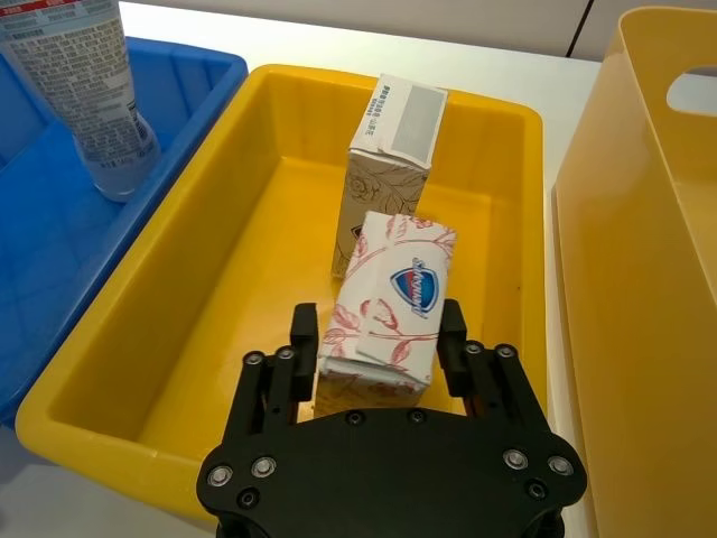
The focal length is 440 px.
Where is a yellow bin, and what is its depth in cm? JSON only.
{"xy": [128, 408], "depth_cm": 19.3}
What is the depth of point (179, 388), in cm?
22.3
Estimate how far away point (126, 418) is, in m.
0.193
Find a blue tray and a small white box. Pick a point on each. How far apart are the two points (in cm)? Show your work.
Blue tray: at (65, 235), depth ≈ 28.0 cm
Small white box: at (392, 146), depth ≈ 18.5 cm
Gap in the image plane ≈ 20.5 cm
Depth gap = 28.0 − 18.5 = 9.5 cm
Straight-line distance = √(gap in the image plane² + depth gap²) = √(20.5² + 9.5²) = 22.6 cm
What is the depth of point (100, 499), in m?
0.198
